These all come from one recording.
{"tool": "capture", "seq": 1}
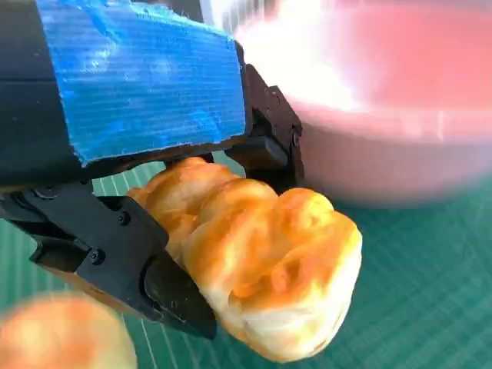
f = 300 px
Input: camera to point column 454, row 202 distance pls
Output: 22.2 centimetres
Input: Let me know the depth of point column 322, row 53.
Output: 27.2 centimetres
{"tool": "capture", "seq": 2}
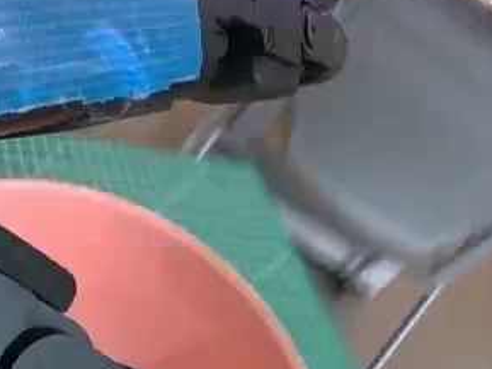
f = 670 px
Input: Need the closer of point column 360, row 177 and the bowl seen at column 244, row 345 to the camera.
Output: the bowl seen at column 244, row 345
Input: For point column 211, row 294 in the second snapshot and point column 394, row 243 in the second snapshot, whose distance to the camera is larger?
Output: point column 394, row 243 in the second snapshot
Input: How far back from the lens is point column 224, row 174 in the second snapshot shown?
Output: 53.3 centimetres
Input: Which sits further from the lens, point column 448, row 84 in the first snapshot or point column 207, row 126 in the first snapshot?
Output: point column 448, row 84 in the first snapshot
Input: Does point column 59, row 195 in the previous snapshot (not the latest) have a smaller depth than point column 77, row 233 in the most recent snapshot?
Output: yes
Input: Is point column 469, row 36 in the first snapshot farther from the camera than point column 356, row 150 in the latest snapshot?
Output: no
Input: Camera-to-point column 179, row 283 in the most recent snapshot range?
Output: 30.9 centimetres
